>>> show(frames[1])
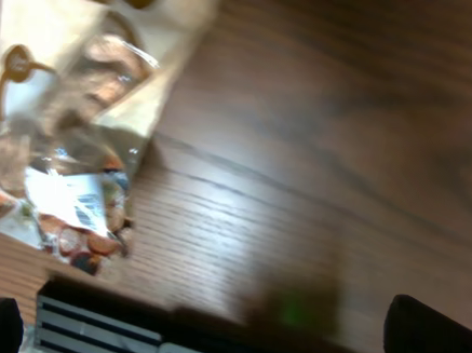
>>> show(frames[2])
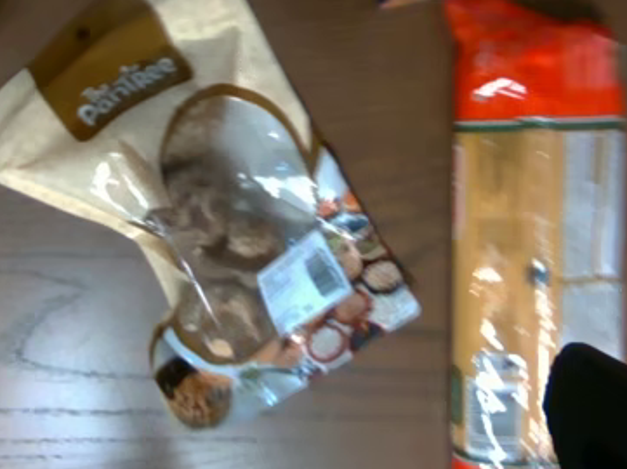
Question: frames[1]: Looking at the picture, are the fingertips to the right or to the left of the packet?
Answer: right

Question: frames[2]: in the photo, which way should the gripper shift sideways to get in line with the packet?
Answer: left

